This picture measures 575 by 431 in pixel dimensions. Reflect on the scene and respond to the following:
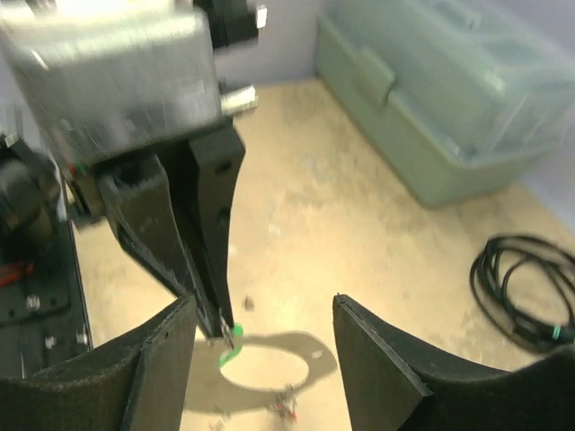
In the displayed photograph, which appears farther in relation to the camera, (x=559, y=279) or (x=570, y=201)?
(x=570, y=201)

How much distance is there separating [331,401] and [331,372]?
1.45 inches

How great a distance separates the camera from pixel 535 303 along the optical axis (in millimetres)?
533

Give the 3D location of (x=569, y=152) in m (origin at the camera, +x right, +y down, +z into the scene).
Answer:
(0.452, -0.102, 0.643)

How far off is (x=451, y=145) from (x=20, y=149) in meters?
0.50

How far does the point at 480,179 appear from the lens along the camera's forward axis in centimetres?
58.1

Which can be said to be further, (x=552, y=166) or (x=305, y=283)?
(x=552, y=166)

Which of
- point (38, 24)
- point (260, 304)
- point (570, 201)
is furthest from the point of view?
point (570, 201)

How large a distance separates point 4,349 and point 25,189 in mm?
165

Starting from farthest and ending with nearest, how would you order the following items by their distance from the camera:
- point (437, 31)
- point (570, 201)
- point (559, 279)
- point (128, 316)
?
point (570, 201), point (559, 279), point (437, 31), point (128, 316)

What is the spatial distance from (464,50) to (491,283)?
0.30m

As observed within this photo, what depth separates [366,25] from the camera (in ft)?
2.10

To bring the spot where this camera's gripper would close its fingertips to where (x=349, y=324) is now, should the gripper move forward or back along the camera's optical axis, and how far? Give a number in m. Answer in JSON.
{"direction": "back", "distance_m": 0.028}

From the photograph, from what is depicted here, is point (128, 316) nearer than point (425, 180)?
Yes

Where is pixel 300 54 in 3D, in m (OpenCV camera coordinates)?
(0.024, -0.318, 0.774)

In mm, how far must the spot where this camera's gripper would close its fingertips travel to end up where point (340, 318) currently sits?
31

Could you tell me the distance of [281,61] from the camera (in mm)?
767

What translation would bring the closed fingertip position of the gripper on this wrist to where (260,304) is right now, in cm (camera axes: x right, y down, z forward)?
(-2.5, 7.9, 31.6)

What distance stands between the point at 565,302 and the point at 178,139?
0.60 meters

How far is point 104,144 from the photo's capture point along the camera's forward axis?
0.288ft

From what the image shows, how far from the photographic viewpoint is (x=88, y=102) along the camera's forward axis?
0.263 feet

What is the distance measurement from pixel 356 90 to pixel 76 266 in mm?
515

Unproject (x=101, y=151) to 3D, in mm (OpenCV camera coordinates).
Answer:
(-43, -15, 88)

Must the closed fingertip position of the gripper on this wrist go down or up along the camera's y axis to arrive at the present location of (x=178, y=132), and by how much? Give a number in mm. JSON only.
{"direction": "up", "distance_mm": 49}

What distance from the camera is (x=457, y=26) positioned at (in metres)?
0.55

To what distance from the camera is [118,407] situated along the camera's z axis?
2.55 inches

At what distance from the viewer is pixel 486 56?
49.5 centimetres
